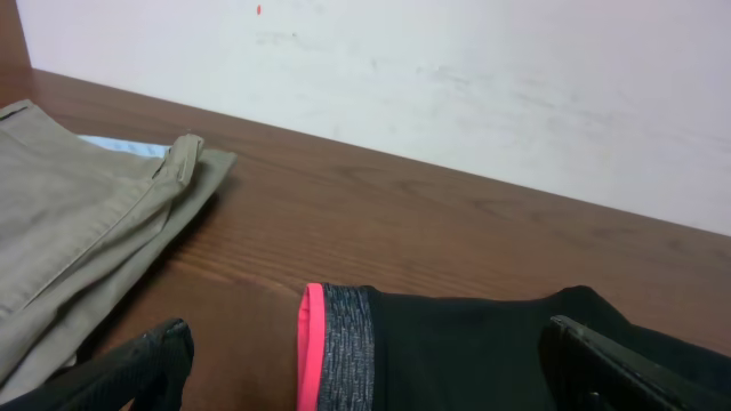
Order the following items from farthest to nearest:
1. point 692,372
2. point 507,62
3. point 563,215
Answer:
point 563,215
point 507,62
point 692,372

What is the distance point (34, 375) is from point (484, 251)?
15.90 inches

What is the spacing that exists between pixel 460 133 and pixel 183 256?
0.44m

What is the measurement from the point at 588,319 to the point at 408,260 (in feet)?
0.62

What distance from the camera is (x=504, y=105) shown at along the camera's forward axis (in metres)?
0.56

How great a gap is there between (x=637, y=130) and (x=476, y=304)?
0.44 meters

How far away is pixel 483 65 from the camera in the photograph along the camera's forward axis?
53.7 cm

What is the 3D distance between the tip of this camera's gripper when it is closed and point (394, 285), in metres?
0.27

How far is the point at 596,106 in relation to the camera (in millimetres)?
554

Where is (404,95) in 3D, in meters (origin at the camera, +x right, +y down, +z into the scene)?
(0.055, -0.171, 0.568)

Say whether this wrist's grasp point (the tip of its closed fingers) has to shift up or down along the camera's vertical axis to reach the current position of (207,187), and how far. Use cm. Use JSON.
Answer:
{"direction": "up", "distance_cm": 5.2}

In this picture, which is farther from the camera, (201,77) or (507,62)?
(201,77)

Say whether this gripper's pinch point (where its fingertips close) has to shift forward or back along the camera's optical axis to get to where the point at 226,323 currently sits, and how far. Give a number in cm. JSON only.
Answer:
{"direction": "forward", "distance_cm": 18.7}

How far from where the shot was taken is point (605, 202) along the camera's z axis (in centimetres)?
63.2

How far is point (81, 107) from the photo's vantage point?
518 millimetres

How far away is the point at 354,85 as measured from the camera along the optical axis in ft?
1.86

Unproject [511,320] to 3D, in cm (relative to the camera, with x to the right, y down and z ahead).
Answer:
(12.9, 10.3, 33.7)

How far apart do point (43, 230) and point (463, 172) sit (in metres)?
0.54

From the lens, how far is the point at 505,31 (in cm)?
51.3

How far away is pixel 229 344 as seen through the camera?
268 millimetres

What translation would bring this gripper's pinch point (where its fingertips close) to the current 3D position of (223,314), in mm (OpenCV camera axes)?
(-113, 51, 193)

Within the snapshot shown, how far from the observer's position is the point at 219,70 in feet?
1.89

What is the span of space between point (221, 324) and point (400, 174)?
35.4 centimetres

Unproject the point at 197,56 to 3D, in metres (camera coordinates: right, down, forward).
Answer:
(-0.265, -0.231, 0.567)

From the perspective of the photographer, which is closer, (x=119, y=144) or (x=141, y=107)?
(x=119, y=144)

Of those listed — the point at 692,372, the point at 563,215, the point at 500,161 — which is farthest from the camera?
the point at 500,161

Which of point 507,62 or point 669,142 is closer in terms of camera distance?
point 507,62
